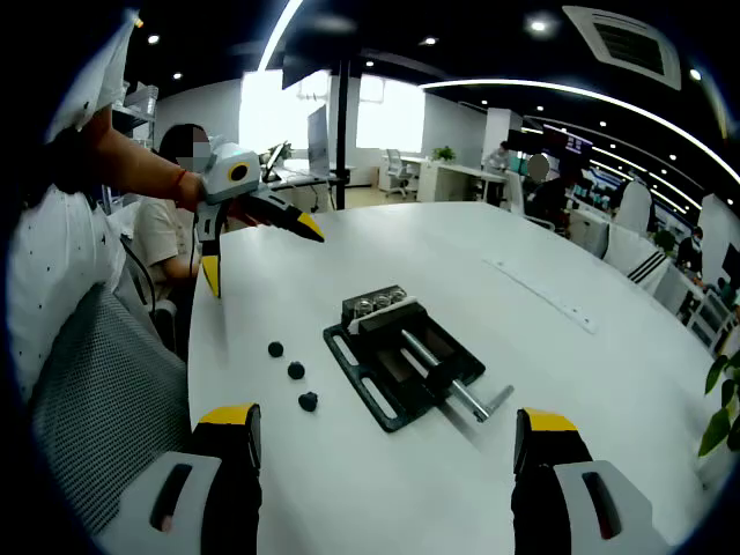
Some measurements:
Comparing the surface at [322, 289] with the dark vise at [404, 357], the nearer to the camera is the dark vise at [404, 357].
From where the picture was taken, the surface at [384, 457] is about 175 millimeters away.
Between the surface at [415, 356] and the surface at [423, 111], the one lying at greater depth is the surface at [423, 111].
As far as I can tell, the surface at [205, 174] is 222 millimeters from the camera.
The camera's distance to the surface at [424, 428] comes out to 200 millimeters.
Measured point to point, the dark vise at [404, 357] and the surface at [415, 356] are 14 millimeters apart.
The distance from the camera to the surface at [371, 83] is 3252 millimeters.
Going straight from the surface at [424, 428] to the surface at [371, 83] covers 4939 millimeters.
